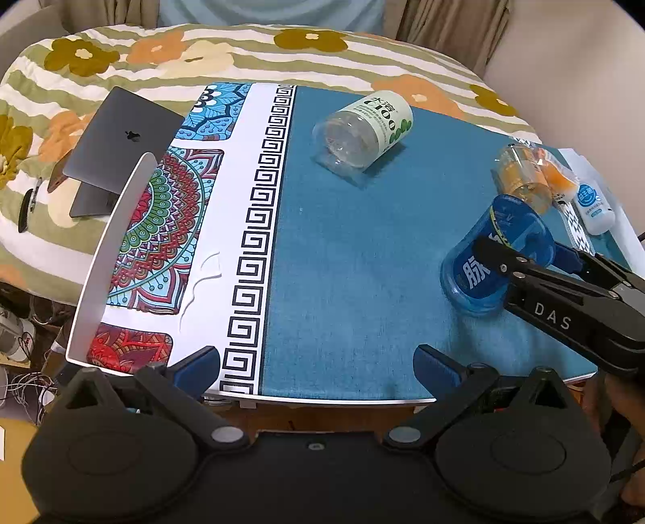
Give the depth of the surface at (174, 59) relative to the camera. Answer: Estimated at 725 millimetres.
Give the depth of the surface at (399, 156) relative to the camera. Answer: Estimated at 315 millimetres.
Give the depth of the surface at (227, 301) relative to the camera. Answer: Estimated at 216 millimetres.
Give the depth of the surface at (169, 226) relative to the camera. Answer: Estimated at 235 millimetres.
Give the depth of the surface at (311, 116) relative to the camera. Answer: Estimated at 330 millimetres.
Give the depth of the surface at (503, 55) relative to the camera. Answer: Estimated at 900 millimetres.
